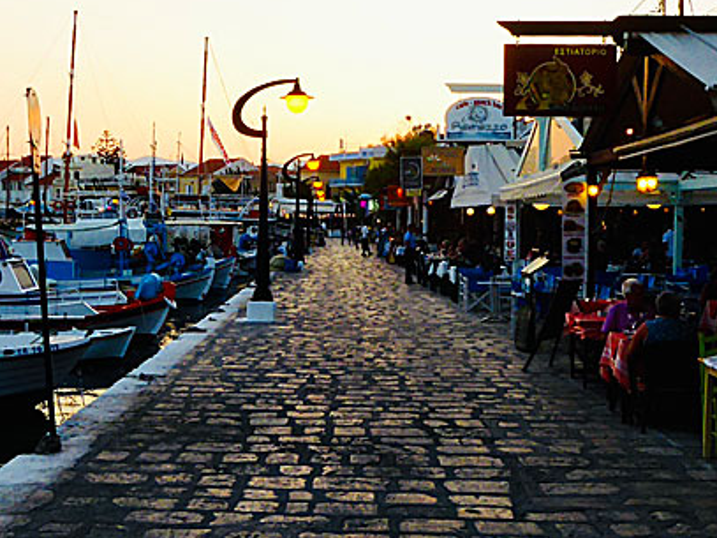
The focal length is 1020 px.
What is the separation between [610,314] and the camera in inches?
419

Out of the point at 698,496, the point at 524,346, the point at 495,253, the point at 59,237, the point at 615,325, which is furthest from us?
the point at 59,237

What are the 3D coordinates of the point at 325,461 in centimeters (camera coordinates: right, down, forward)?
(-27, 148, 796)

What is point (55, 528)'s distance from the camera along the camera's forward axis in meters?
6.06

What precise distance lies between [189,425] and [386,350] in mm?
5962

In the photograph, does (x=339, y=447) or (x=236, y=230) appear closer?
(x=339, y=447)

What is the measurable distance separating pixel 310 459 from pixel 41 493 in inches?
83.7

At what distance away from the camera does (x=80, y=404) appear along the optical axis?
17.4 metres

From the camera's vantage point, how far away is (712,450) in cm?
810

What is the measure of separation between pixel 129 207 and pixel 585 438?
48886mm

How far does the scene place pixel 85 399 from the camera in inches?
705

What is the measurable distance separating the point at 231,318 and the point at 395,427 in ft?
34.4

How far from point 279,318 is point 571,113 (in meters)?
8.04

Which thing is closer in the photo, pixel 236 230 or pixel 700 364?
pixel 700 364

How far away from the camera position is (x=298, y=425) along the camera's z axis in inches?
366

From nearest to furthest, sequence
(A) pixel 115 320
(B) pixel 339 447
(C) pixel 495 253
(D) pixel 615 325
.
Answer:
(B) pixel 339 447
(D) pixel 615 325
(A) pixel 115 320
(C) pixel 495 253

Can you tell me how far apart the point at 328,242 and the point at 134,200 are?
1911 cm

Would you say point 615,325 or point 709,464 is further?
point 615,325

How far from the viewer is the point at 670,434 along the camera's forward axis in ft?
29.6

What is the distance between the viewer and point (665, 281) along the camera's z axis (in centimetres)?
1743

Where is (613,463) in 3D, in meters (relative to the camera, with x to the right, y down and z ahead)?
(1.94, 1.47, 7.99)

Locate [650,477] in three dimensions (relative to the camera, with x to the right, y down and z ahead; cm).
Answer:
(209, 149, 755)

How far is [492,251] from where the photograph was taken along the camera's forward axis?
93.9ft
